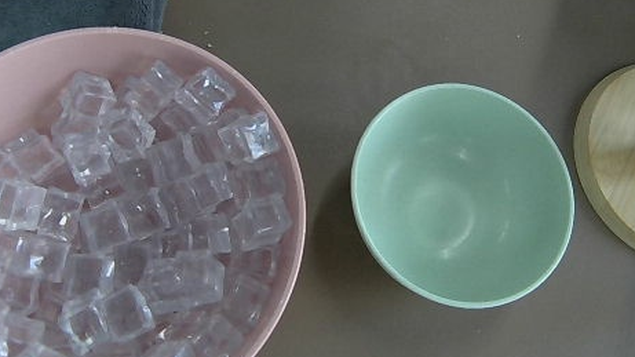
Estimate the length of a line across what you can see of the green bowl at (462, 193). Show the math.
Real span ≈ 13.3 cm
Opposite edges: (379, 113), (545, 279)
Span in pixels = √((545 − 379)² + (279 − 113)²) = 235 px
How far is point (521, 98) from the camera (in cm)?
46.1
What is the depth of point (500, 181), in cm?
41.0
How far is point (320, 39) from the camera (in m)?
0.456
